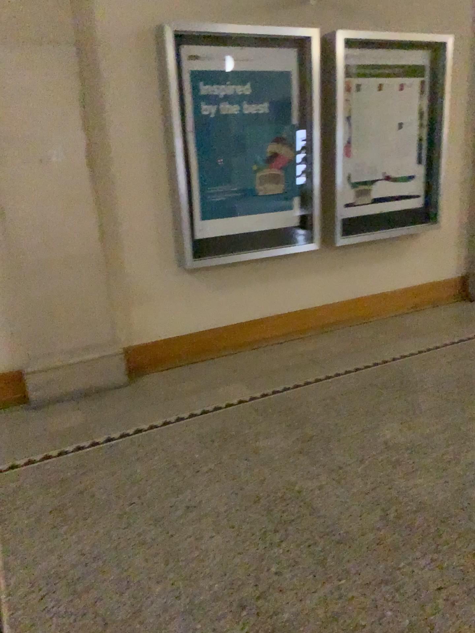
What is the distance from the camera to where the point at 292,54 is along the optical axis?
357 centimetres

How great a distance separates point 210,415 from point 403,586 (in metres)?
1.48

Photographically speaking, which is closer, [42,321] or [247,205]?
[42,321]

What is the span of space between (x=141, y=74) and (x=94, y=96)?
0.35 m

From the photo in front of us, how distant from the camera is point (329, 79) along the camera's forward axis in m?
3.76

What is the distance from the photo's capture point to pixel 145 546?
204cm

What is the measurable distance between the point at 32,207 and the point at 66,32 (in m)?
1.00

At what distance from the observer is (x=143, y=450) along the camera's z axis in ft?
8.95

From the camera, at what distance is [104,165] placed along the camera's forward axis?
3225 mm

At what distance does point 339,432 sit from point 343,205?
1.99m

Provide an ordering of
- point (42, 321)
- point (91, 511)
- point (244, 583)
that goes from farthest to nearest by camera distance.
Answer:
point (42, 321), point (91, 511), point (244, 583)

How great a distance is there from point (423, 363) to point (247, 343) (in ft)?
4.18

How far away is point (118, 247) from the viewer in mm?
3410

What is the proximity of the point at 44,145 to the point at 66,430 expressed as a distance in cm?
162

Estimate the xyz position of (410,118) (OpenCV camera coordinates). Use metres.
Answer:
(1.37, -1.51, 4.12)

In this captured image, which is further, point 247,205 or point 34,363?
point 247,205

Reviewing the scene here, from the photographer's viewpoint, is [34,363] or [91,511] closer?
[91,511]

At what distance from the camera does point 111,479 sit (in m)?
2.49

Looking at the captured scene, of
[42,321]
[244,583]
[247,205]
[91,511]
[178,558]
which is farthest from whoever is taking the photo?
[247,205]

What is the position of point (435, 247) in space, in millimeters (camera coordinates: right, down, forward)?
(1753, -549, 4609)

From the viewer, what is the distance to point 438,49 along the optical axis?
4098mm

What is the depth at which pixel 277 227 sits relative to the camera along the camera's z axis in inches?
152

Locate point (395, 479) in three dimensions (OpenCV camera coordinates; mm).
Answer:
(722, 772, 2371)
